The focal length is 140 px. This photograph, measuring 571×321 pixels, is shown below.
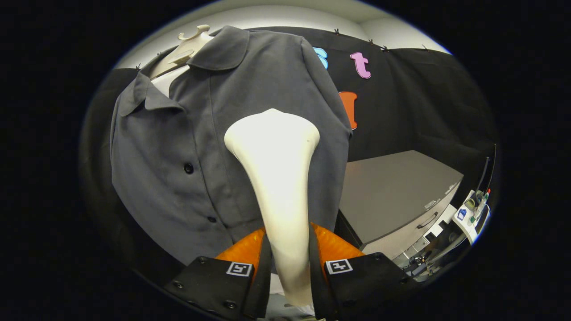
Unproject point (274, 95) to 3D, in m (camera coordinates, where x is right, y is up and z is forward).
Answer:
(-0.022, 0.109, 0.180)

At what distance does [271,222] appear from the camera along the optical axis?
11.1 centimetres

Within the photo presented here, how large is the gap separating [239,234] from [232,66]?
0.299 meters

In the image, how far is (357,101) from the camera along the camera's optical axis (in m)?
0.897

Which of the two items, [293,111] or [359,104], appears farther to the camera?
[359,104]

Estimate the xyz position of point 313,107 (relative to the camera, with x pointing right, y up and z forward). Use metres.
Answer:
(0.036, 0.096, 0.197)

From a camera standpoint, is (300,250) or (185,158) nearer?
(300,250)

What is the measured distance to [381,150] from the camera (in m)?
1.100

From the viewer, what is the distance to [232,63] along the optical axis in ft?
0.475

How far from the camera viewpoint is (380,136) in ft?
3.426

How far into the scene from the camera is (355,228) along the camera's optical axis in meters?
0.209

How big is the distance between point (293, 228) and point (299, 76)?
23.1 centimetres

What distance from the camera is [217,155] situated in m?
0.174

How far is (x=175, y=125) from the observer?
146mm

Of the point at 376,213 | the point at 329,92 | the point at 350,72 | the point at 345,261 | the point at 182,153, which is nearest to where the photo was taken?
the point at 345,261

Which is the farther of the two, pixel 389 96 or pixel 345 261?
pixel 389 96

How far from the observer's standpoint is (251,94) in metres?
0.172

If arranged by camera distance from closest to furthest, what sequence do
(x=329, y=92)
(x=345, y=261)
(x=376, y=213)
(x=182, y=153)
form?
(x=345, y=261) → (x=182, y=153) → (x=329, y=92) → (x=376, y=213)

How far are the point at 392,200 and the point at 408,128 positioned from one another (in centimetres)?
118.4

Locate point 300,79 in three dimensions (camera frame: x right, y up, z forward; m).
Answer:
(0.017, 0.148, 0.185)

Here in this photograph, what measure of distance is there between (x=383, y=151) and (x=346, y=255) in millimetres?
1335

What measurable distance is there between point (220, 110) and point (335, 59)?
104.3 cm

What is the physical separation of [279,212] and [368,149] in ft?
3.901
